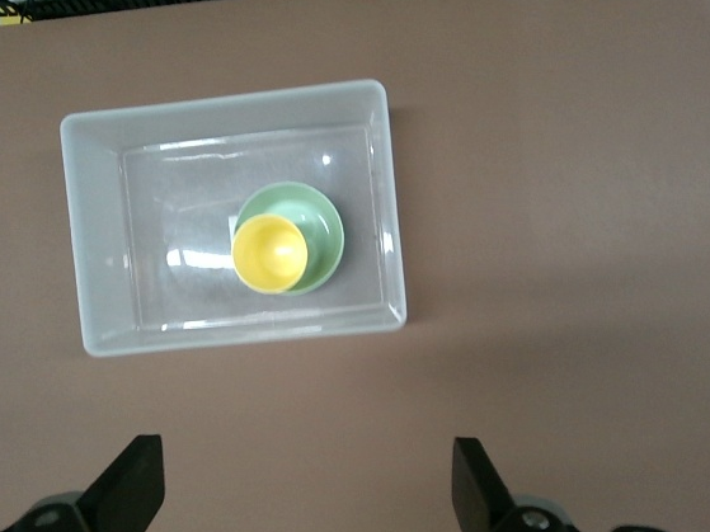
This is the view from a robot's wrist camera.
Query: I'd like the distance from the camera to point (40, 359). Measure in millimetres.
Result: 572
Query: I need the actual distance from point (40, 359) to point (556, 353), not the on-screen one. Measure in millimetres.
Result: 613
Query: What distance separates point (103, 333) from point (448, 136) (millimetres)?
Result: 438
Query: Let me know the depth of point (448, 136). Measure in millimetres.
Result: 577
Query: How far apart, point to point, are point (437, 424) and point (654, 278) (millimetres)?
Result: 303
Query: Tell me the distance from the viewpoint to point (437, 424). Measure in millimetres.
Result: 574
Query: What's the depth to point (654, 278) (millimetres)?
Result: 576
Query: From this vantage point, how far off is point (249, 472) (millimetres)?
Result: 572
